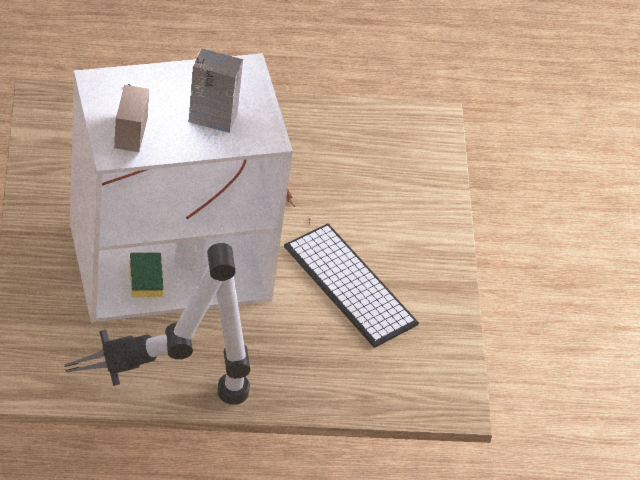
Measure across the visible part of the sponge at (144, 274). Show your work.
Real size ≈ 7.1 cm
Opposite edges: (130, 274), (161, 274)
Size in the image = 161 − 130 = 31 px
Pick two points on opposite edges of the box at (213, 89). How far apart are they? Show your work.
Real size ≈ 10.2 cm
Opposite edges: (191, 87), (239, 93)
Size in the image = √((239 − 191)² + (93 − 87)²) = 48 px
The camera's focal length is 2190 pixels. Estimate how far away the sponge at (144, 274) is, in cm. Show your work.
Distance = focal length × real size / size in the image = 2190 × 7.1 / 31 = 501.6 cm
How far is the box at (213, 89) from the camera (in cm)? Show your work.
Distance = focal length × real size / size in the image = 2190 × 10.2 / 48 = 465.4 cm
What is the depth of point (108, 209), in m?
4.869
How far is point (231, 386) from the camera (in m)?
4.847
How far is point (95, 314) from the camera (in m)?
4.968
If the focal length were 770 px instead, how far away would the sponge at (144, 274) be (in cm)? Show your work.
Distance = focal length × real size / size in the image = 770 × 7.1 / 31 = 176.4 cm
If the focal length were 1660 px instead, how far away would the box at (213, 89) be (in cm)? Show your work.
Distance = focal length × real size / size in the image = 1660 × 10.2 / 48 = 352.8 cm
